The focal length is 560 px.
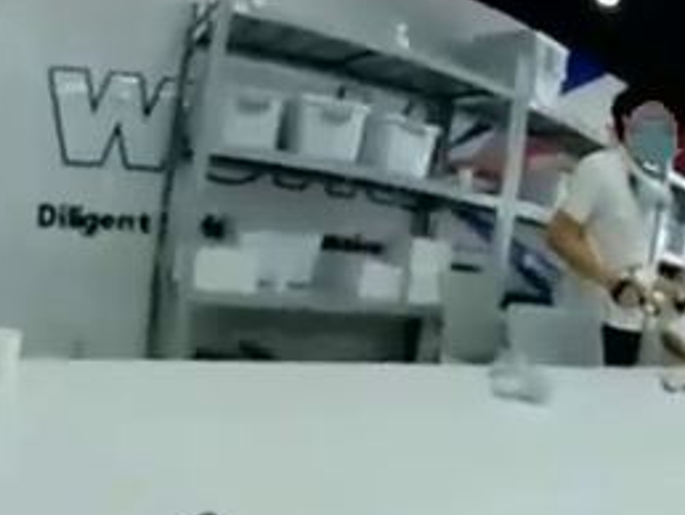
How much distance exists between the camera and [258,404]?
80.7cm

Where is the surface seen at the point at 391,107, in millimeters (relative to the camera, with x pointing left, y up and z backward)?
(-284, 854, -3117)

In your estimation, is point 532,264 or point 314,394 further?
point 532,264

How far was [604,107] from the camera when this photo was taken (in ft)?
12.98

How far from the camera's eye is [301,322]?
283.0 cm

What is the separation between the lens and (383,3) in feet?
9.97

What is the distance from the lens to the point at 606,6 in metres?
3.53

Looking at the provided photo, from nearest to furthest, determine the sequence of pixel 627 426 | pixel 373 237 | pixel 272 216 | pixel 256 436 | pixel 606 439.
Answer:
pixel 256 436 < pixel 606 439 < pixel 627 426 < pixel 272 216 < pixel 373 237

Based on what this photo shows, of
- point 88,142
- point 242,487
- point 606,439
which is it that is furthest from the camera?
point 88,142

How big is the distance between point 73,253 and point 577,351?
2085 mm

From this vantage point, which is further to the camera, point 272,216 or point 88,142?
point 272,216

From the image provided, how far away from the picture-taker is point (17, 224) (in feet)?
7.21

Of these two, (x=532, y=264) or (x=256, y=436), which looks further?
(x=532, y=264)

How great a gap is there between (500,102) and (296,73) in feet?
3.53

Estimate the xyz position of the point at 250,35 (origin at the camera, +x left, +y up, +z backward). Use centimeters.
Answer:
(37.3, 97.5, -230.1)

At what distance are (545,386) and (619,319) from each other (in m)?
0.80

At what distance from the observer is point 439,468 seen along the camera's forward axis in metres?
0.67

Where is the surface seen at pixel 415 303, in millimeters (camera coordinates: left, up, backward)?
(-330, -205, -2535)

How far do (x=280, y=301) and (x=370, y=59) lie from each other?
120.9cm

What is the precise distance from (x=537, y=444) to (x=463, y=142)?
2.76 m

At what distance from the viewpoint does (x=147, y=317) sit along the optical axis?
2.53m

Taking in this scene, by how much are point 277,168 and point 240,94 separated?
71.9cm

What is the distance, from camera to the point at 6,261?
218.1 centimetres
